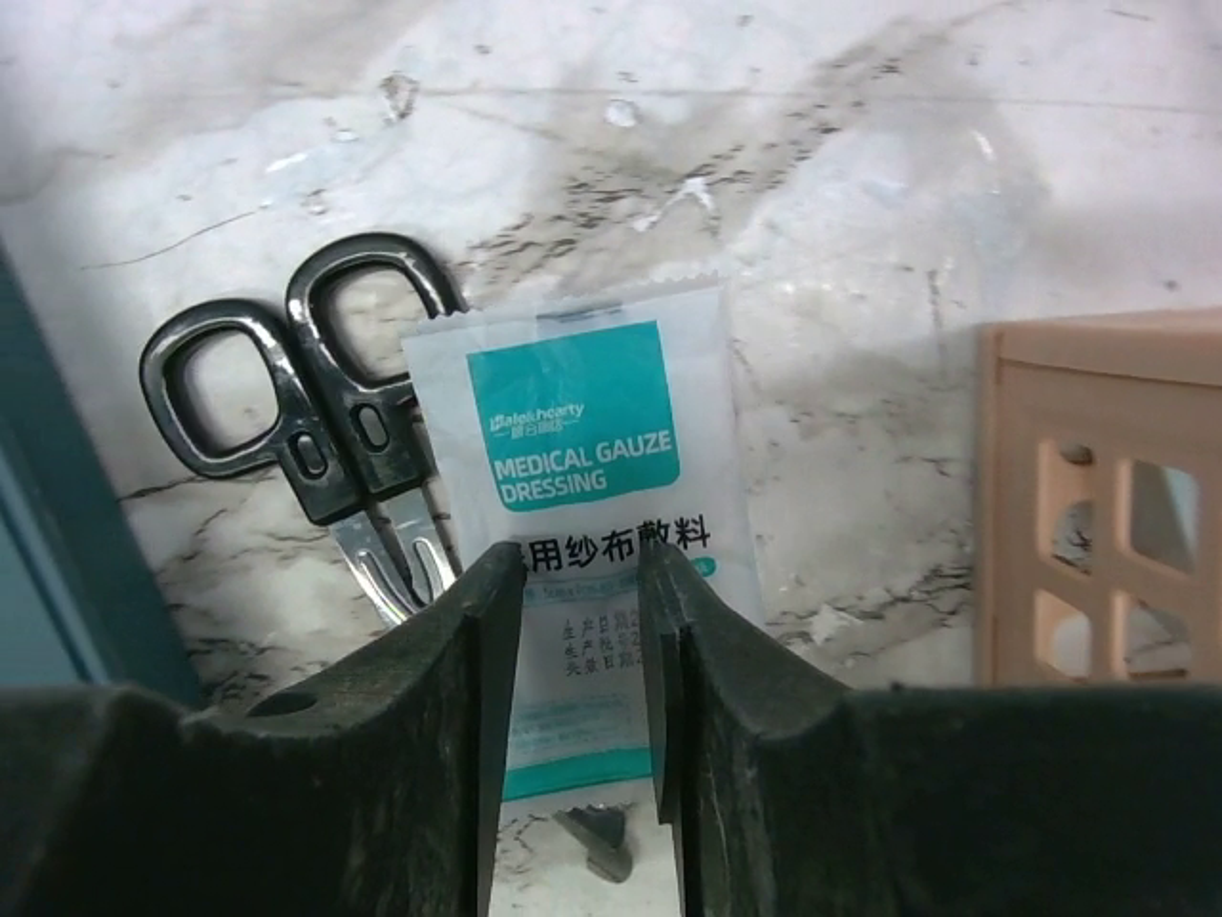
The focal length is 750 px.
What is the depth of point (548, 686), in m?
0.152
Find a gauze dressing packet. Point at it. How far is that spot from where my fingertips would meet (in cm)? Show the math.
Where the fingertips would meet: pixel (580, 554), depth ≈ 14.9 cm
Gauze dressing packet: pixel (579, 419), depth ≈ 14.1 cm
Ahead = object depth - fingertip depth = 14.1 - 14.9 = -0.8 cm
Right of the fingertips ≈ 0.0 cm
Down from the fingertips ≈ -2.6 cm
Straight-line distance = √(ahead² + right² + down²) = √((-0.8)² + 0.0² + (-2.6)²) = 2.7 cm
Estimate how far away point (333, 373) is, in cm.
14.3
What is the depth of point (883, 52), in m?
0.136
